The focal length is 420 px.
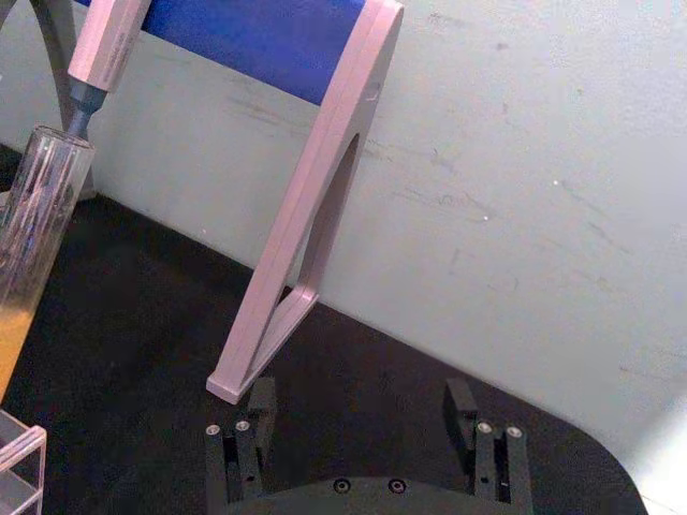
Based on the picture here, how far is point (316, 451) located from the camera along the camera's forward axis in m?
0.289

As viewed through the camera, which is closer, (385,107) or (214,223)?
(385,107)

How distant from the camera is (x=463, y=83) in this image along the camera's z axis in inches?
13.88

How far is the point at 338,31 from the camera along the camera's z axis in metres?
0.252

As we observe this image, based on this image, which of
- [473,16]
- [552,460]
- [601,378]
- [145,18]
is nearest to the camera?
[145,18]

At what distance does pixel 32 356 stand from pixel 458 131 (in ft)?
1.193

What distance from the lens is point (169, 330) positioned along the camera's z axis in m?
0.338

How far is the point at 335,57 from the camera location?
255 mm

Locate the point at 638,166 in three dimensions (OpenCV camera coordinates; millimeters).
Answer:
(241, -74, 339)

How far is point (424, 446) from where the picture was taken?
328mm

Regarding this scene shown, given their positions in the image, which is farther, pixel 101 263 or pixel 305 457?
pixel 101 263

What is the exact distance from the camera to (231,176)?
44.3 centimetres

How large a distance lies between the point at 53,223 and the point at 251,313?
16.4 centimetres

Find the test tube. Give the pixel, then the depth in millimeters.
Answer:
(32, 230), 129 millimeters

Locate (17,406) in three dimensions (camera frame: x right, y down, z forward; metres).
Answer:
(-0.190, 0.087, 0.246)

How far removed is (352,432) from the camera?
0.314m

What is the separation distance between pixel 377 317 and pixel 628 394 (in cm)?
25.2

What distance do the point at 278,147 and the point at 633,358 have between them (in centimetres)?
39.3
